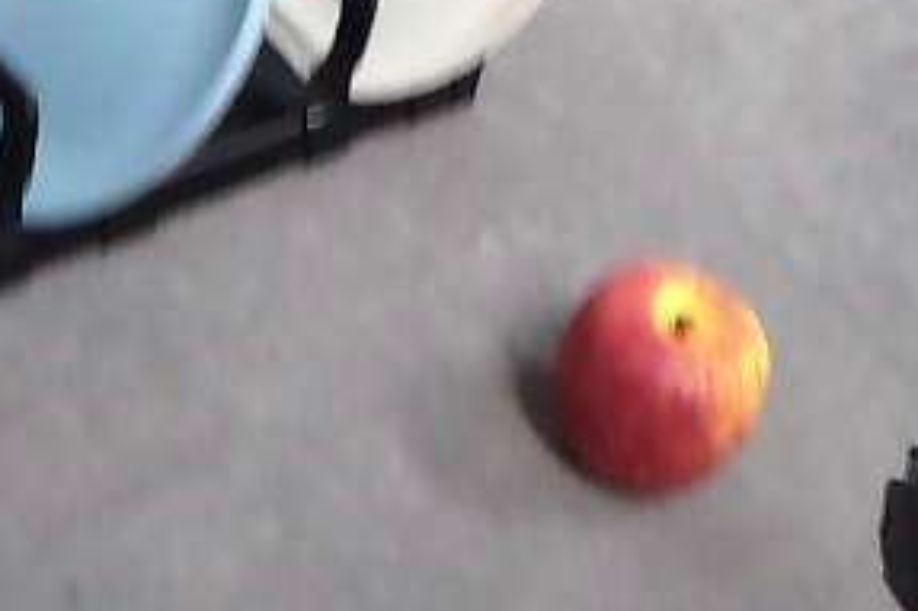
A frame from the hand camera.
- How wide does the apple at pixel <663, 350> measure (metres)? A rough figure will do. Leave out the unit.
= 0.07
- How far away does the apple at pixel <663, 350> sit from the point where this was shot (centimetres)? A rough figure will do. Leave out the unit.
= 48
